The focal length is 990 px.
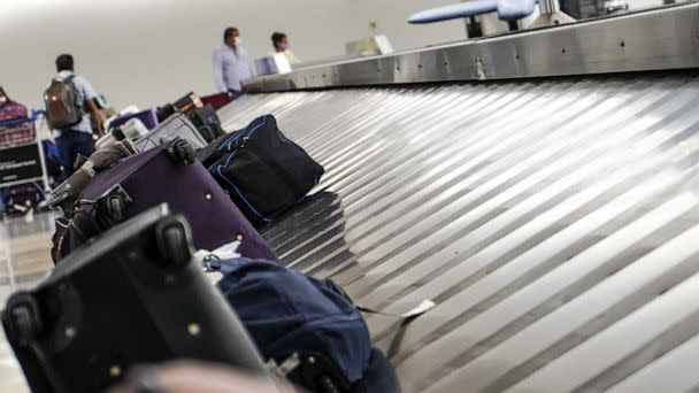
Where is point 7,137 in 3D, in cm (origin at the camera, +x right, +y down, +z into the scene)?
(-425, -74, 1236)

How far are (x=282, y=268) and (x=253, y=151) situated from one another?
5.97 feet

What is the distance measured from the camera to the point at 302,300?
1.90 m

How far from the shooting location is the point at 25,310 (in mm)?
1272

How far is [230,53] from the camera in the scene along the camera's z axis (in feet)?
45.4

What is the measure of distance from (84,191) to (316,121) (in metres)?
3.00

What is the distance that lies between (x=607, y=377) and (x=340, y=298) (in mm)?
619

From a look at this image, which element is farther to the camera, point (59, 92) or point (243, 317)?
point (59, 92)

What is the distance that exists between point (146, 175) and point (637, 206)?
4.91 ft

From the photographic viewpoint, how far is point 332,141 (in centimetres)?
502

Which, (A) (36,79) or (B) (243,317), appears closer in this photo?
(B) (243,317)

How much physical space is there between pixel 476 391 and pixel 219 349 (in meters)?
0.62

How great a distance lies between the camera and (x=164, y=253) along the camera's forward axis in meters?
1.30

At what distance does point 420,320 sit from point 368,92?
13.8 feet

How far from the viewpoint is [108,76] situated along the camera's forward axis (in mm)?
18953

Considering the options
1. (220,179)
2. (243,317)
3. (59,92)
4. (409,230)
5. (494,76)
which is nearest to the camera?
(243,317)

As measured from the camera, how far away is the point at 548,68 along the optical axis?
387 cm

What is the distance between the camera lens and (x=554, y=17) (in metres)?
4.73

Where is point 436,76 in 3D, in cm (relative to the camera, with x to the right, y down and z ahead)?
(45, -62, 517)

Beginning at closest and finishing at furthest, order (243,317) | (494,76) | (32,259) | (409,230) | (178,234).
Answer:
(178,234)
(243,317)
(409,230)
(494,76)
(32,259)

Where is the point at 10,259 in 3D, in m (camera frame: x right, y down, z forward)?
(-2.87, 0.53, 8.44)

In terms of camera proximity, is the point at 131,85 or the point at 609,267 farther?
the point at 131,85

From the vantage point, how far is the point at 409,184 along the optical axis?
3.41 meters
